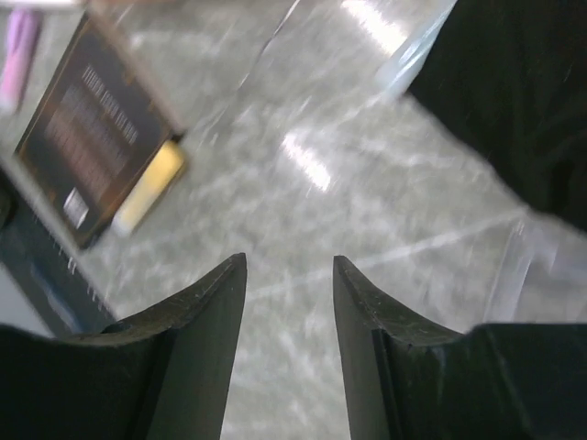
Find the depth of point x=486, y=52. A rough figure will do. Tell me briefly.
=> Around 19 cm.
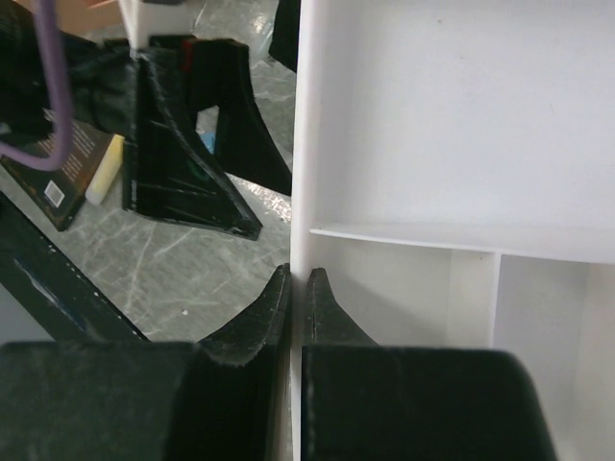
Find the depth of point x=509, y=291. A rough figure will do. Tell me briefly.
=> Around 18 cm.
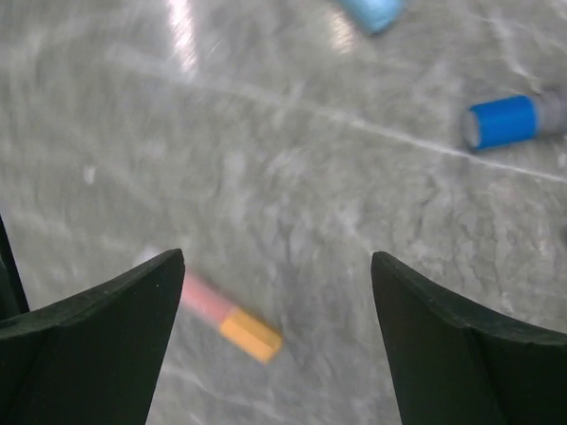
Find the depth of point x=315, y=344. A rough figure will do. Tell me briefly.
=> Around 28 cm.
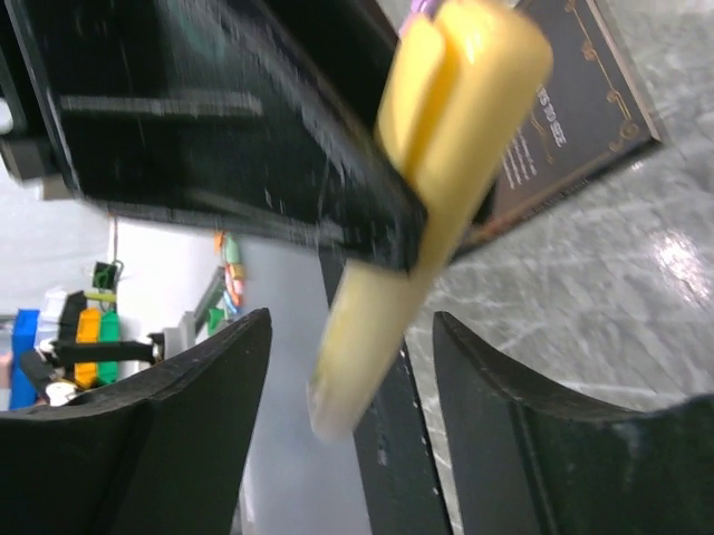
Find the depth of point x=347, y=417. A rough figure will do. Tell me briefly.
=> Around 12 cm.
